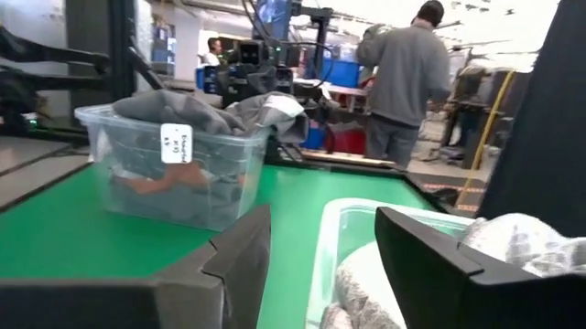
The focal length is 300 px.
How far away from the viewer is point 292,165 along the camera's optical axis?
0.860 meters

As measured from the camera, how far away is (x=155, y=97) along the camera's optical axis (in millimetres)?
368

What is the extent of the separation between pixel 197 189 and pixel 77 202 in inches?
8.43

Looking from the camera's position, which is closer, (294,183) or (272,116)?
(272,116)

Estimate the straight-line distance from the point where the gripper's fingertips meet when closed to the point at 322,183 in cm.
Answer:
64.1

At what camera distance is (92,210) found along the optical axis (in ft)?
1.471

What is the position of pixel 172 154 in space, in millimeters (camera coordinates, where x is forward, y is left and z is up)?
(368, 149, 14)

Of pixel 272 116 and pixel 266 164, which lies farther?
pixel 266 164

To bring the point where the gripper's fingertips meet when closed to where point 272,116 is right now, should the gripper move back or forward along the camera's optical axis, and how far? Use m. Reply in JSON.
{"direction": "forward", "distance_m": 0.311}

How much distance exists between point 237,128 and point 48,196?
33.9cm

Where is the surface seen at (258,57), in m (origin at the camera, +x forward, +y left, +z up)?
(0.590, 0.068, 0.216)

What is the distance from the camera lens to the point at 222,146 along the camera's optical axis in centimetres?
38.5

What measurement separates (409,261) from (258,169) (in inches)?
17.04

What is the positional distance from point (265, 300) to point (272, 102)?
259 millimetres

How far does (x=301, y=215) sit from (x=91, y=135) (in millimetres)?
347

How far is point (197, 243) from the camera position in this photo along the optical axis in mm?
405

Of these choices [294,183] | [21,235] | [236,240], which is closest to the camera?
[236,240]

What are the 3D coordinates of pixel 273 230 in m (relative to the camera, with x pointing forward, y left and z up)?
(0.469, 0.031, -0.102)

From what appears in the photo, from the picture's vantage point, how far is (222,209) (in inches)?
16.92

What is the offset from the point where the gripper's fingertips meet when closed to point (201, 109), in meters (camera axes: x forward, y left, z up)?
(0.257, 0.122, 0.088)

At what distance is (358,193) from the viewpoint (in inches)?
28.09

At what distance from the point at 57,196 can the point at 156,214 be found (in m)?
0.183

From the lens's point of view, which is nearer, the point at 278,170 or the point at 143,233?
the point at 143,233

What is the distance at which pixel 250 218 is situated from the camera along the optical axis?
92mm

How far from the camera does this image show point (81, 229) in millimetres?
396

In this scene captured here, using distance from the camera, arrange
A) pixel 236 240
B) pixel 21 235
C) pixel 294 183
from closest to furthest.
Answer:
pixel 236 240
pixel 21 235
pixel 294 183

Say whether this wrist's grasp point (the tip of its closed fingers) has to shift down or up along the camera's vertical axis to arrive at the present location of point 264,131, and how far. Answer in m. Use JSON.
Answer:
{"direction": "up", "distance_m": 0.069}
